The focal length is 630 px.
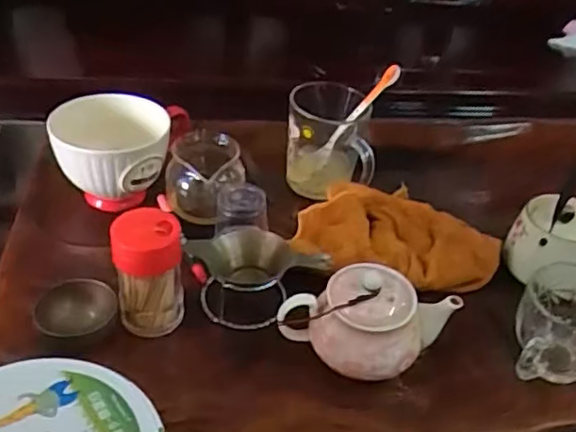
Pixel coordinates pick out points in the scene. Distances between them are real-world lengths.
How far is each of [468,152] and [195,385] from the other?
0.484m

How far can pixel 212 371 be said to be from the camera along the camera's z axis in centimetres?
48.8

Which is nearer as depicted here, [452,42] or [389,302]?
[389,302]

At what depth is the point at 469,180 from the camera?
2.506 ft

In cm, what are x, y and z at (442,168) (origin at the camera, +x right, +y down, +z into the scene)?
(19.1, -5.9, 76.8)

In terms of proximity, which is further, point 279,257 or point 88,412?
point 279,257

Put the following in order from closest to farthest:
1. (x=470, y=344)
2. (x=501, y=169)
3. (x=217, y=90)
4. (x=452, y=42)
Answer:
1. (x=470, y=344)
2. (x=501, y=169)
3. (x=217, y=90)
4. (x=452, y=42)

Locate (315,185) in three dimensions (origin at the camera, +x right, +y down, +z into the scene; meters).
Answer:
(0.031, -0.034, 0.700)

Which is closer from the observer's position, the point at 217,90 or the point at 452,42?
the point at 217,90

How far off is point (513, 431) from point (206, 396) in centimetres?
22.8

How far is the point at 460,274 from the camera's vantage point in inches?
22.35

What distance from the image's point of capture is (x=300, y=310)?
1.559 ft

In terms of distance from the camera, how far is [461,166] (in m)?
0.771

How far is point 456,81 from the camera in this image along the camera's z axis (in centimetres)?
160.2

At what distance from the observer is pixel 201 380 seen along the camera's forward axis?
47.5 cm

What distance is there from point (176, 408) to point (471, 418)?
220 mm

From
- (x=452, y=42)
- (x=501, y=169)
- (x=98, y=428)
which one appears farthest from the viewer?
(x=452, y=42)

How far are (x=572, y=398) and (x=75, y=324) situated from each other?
393 millimetres

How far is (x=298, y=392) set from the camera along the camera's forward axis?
0.468m

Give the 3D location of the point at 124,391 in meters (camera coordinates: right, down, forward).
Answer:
(-0.086, 0.093, 0.333)

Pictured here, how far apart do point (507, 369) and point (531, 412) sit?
0.044 meters

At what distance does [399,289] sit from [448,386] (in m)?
0.090

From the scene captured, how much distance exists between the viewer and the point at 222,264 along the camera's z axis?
54.4cm
